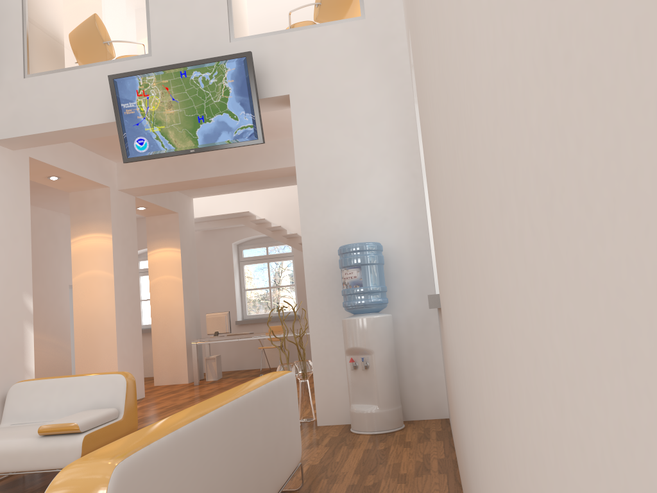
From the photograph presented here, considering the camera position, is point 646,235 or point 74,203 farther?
point 74,203

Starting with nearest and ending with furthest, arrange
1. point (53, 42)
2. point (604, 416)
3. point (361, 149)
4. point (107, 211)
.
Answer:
point (604, 416) < point (361, 149) < point (53, 42) < point (107, 211)

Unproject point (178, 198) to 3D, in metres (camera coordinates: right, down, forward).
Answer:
(-2.70, -0.86, 10.22)

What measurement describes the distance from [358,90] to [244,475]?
3.85m

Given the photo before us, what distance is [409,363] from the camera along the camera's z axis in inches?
190

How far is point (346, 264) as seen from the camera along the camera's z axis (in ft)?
15.1

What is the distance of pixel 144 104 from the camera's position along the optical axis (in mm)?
5306

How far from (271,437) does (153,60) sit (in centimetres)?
430

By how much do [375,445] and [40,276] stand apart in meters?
8.48

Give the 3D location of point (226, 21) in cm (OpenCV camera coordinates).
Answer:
(-98, -216, 546)

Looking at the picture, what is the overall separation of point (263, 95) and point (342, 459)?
3296 mm

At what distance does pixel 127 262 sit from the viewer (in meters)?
8.24

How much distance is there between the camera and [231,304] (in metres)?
11.8

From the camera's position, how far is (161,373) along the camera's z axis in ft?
32.5

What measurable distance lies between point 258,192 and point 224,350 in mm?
3355

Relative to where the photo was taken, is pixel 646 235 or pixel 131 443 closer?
pixel 646 235

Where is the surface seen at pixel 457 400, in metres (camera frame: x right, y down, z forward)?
(0.48, 0.58, 2.13)

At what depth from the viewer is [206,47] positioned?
215 inches

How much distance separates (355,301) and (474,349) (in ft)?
11.7

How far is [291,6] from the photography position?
5380mm

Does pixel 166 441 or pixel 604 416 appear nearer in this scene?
pixel 604 416

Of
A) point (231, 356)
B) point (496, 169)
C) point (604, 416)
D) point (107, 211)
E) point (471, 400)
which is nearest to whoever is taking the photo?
point (604, 416)

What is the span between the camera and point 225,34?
5.45 m
